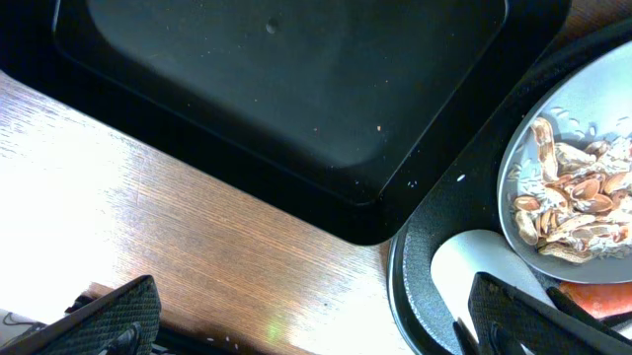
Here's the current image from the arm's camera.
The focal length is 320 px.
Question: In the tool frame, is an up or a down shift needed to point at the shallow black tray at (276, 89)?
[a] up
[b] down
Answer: a

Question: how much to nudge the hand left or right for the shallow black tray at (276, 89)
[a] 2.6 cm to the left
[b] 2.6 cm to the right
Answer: a

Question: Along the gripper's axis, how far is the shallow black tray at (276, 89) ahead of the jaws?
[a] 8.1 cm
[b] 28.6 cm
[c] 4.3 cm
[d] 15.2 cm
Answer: d

